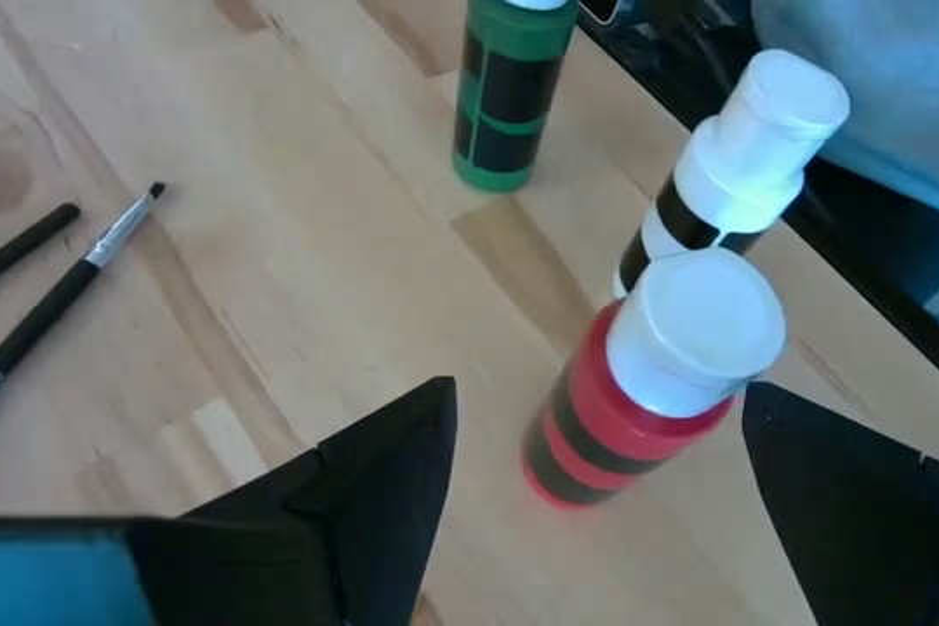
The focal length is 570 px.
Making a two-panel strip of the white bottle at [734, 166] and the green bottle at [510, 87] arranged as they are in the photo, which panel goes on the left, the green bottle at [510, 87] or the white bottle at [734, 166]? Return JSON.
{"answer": "the green bottle"}
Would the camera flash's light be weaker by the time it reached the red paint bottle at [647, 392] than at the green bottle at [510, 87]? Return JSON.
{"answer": "no"}
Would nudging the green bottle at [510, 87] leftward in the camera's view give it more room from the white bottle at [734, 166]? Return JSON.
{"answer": "yes"}
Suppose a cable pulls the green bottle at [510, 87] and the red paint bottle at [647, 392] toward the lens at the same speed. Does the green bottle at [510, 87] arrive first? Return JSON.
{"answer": "no"}
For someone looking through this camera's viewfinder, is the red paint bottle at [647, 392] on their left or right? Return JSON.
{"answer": "right"}
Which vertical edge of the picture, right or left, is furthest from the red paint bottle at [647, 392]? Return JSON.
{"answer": "left"}
